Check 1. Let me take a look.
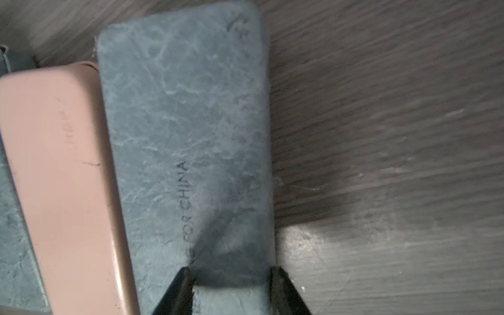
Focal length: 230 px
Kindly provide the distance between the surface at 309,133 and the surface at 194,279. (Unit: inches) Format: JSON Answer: {"answer_in": 3.0}
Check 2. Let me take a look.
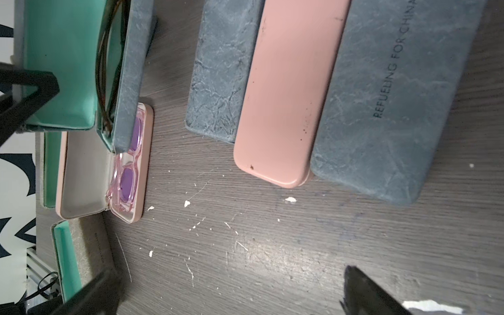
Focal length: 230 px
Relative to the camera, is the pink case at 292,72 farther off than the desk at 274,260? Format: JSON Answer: {"answer": false}
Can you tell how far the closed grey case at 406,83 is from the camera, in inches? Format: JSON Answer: {"answer_in": 5.5}
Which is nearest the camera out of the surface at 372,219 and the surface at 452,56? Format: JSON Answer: {"answer": "surface at 452,56"}
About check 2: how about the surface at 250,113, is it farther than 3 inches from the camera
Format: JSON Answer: {"answer": true}
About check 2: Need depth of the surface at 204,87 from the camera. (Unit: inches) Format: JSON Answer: {"answer_in": 9.0}
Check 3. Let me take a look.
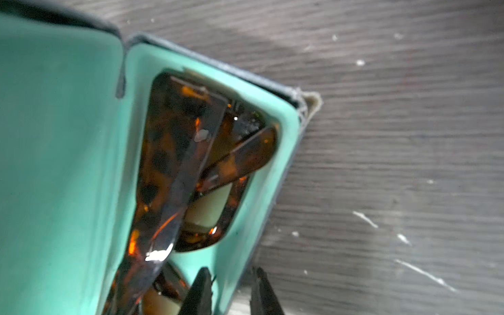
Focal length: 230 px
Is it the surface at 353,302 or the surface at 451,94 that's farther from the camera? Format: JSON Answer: {"answer": "surface at 353,302"}
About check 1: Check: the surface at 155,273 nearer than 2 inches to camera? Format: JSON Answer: {"answer": false}
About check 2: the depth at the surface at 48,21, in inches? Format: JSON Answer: {"answer_in": 7.3}
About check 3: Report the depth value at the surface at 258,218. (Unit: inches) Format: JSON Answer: {"answer_in": 3.4}
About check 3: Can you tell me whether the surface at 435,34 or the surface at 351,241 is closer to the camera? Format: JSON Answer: {"answer": "surface at 435,34"}
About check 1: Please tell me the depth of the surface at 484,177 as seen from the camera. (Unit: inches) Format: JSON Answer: {"answer_in": 3.6}
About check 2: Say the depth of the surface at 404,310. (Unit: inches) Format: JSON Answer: {"answer_in": 2.9}
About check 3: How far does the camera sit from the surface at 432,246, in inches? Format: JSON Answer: {"answer_in": 3.2}
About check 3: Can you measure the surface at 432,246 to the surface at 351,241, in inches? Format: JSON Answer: {"answer_in": 1.0}
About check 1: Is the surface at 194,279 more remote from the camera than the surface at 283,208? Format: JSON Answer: {"answer": false}
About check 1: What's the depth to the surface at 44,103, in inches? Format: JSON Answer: {"answer_in": 4.0}
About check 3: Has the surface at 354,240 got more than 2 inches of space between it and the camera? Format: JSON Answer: {"answer": true}
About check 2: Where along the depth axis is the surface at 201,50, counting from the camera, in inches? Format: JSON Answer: {"answer_in": 9.0}
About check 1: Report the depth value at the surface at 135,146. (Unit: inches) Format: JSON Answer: {"answer_in": 3.4}
